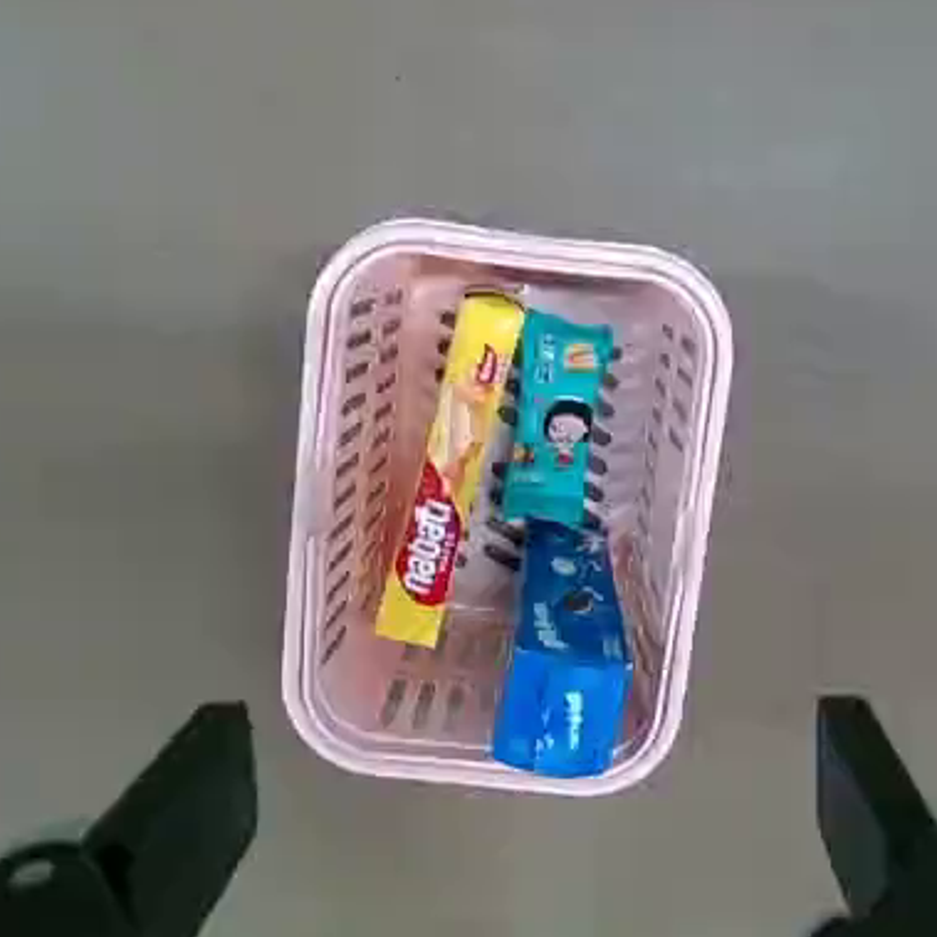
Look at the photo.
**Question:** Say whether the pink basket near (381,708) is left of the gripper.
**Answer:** yes

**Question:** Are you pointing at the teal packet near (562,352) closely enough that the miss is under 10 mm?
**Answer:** no

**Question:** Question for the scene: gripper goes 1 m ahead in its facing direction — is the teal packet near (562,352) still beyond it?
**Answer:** no

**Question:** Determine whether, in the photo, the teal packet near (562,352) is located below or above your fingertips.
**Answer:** above

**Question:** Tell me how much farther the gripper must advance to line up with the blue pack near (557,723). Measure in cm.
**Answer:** about 27.8 cm

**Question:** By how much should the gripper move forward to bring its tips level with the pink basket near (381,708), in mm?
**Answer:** about 344 mm

